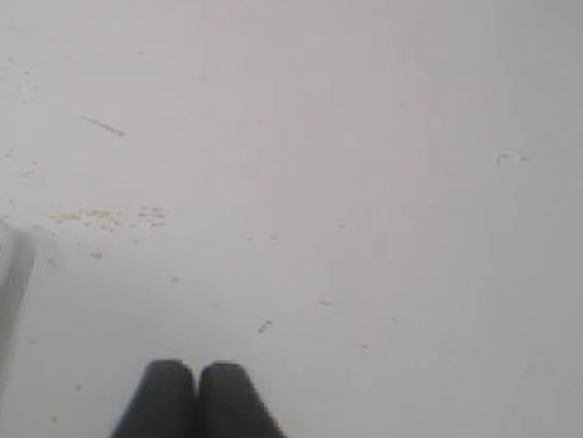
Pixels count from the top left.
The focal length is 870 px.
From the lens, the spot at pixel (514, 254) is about 15.5 inches away.
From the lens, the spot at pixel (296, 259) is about 15.4 inches away.
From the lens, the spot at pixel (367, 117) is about 19.0 inches away.
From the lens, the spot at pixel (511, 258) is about 15.4 inches away.
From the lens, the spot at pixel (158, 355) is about 13.6 inches away.
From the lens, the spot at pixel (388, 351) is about 13.6 inches away.
